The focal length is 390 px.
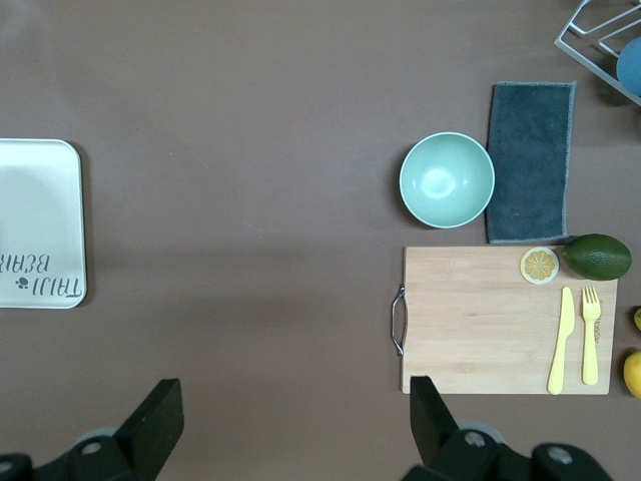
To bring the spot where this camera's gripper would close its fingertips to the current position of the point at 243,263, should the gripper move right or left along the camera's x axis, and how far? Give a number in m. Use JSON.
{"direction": "left", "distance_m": 0.113}

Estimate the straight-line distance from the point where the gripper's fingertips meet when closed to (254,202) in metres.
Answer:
0.463

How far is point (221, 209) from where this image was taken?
1.977 feet

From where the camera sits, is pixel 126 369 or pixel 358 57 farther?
pixel 126 369

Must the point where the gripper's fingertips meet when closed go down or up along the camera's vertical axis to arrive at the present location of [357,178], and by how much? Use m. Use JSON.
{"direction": "up", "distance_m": 0.157}

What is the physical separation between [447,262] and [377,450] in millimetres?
332

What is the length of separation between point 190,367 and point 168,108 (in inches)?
16.13

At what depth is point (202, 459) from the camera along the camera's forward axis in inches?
25.32

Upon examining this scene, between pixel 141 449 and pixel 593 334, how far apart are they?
2.251 feet

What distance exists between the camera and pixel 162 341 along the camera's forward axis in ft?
2.050

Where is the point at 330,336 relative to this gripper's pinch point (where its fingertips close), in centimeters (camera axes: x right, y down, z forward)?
(2.2, 9.0, 45.5)

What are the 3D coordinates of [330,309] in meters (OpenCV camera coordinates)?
(0.012, 0.106, 0.615)

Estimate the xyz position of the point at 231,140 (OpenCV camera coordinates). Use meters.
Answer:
(-0.139, -0.155, 0.592)

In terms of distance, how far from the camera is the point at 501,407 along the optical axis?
2.036 feet

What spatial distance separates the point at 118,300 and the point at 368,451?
0.476 meters

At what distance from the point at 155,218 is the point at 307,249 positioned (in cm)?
24.4

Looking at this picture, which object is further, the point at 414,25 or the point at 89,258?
the point at 89,258

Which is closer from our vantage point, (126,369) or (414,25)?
(414,25)

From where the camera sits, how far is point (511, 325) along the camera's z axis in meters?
0.602

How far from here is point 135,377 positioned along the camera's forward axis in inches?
24.87

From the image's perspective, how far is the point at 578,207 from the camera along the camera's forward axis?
1.948 ft

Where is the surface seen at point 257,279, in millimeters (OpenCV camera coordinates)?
(-102, 58, 612)

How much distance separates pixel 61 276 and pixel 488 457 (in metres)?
0.691

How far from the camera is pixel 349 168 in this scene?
1.948 ft

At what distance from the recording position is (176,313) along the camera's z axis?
2.033 ft
